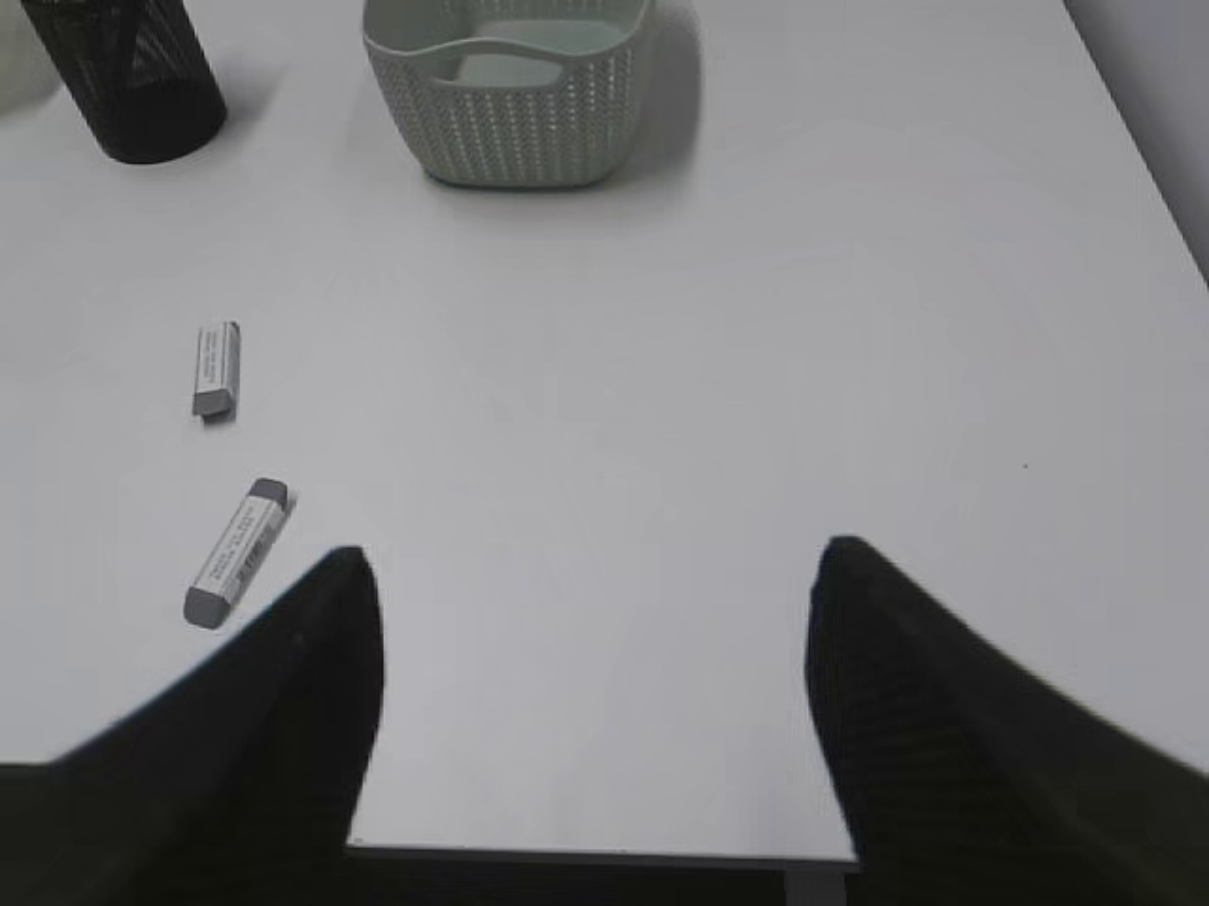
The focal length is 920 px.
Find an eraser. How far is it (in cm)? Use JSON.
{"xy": [254, 527], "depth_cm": 39.0}
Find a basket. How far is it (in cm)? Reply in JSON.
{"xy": [510, 93], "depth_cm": 46.5}
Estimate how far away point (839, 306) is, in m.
0.46
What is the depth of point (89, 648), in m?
0.36
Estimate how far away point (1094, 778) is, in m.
0.07
